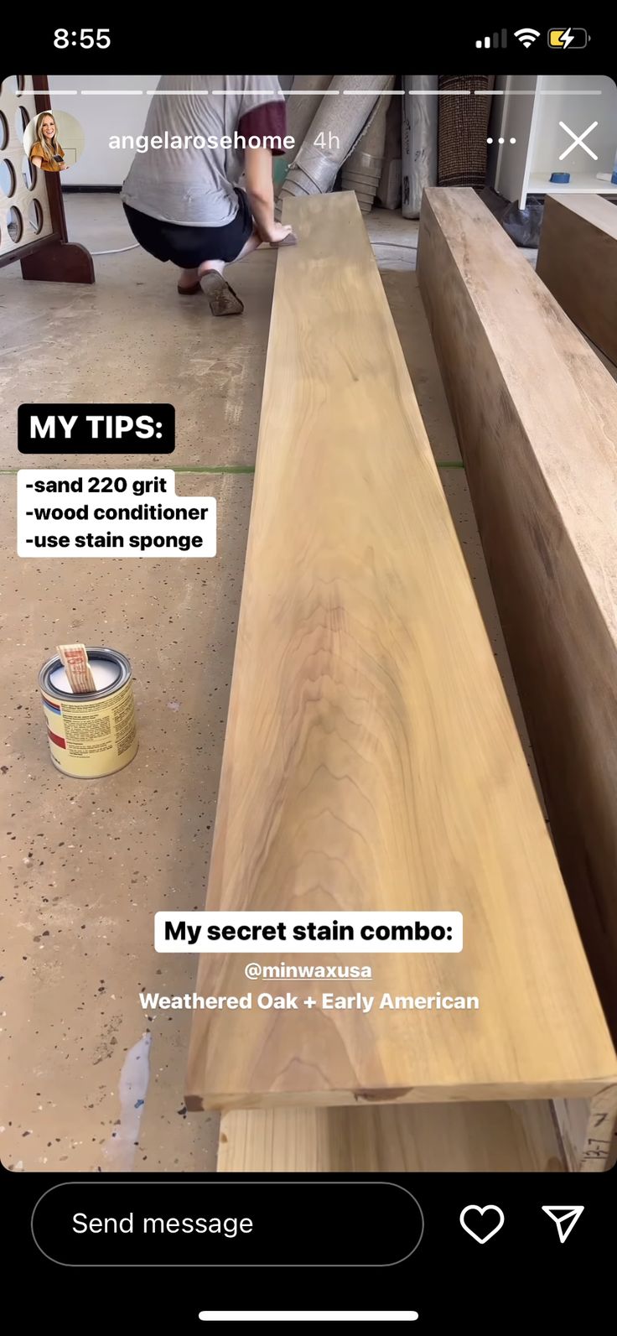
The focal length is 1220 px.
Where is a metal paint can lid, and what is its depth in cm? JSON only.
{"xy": [94, 660], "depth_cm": 156.2}
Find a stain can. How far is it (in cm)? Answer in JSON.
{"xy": [90, 716], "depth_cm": 150.7}
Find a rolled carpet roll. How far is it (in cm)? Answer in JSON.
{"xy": [418, 141], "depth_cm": 386.6}
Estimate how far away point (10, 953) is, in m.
1.385
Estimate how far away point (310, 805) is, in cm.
122.1
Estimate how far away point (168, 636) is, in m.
1.793
